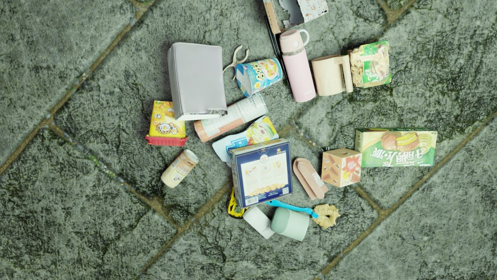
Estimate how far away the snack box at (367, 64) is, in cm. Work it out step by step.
Opposite edges: (367, 43), (375, 86)
Physical size across the line of sight ≈ 12.4 cm
Apparent size = √((375 − 367)² + (86 − 43)²) = 44 px
Focal length ≈ 360 px
Depth = focal length × physical size ÷ apparent size = 360 × 12.4 ÷ 44 = 101.5 cm
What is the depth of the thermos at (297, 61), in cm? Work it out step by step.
Opposite edges: (293, 29), (301, 102)
Physical size across the line of sight ≈ 20.7 cm
Apparent size = √((301 − 293)² + (102 − 29)²) = 73 px
Depth = focal length × physical size ÷ apparent size = 360 × 20.7 ÷ 73 = 102.1 cm
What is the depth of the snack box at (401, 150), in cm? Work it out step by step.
Opposite edges: (354, 148), (435, 146)
Physical size across the line of sight ≈ 25.3 cm
Apparent size = √((435 − 354)² + (148 − 146)²) = 81 px
Depth = focal length × physical size ÷ apparent size = 360 × 25.3 ÷ 81 = 112.4 cm
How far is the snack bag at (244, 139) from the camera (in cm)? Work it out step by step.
Opposite edges: (218, 156), (273, 125)
Physical size across the line of sight ≈ 19.2 cm
Apparent size = √((273 − 218)² + (156 − 125)²) = 63 px
Depth = focal length × physical size ÷ apparent size = 360 × 19.2 ÷ 63 = 109.7 cm
